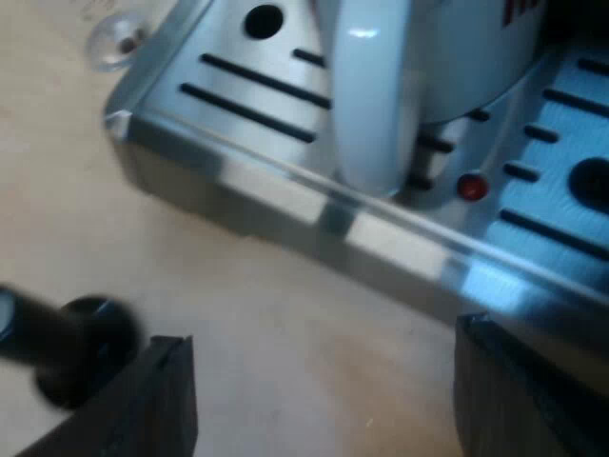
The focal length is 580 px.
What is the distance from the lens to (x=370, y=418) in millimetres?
229

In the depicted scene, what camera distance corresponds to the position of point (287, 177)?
214mm

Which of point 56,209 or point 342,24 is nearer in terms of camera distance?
point 342,24

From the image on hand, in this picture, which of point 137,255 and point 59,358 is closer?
point 59,358

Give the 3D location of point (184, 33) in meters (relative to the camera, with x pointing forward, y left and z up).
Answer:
(0.250, 0.055, 0.088)

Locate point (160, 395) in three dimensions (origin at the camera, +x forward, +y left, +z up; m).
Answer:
(0.097, 0.025, -0.026)

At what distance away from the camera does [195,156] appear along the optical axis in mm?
227

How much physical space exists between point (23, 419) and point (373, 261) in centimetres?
17.4

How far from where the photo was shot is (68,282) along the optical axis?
0.28m

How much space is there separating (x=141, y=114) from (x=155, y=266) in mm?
73

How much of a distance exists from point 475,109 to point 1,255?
238mm

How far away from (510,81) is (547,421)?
14.9 centimetres

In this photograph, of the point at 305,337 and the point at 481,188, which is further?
the point at 305,337

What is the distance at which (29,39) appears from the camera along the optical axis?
0.35 metres

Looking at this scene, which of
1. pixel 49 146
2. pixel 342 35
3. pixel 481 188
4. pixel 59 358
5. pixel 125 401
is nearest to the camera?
pixel 125 401

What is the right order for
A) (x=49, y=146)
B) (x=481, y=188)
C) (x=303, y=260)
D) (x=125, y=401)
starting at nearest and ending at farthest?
1. (x=125, y=401)
2. (x=481, y=188)
3. (x=303, y=260)
4. (x=49, y=146)

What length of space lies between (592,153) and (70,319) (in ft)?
0.68

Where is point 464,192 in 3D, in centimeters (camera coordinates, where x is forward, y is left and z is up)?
(19.6, -5.1, 1.6)

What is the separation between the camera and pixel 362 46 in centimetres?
12.6

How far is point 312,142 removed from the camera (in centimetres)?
21.7

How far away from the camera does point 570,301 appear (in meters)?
0.18

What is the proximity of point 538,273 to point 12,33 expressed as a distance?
0.33 metres

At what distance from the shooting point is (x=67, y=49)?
13.38 inches
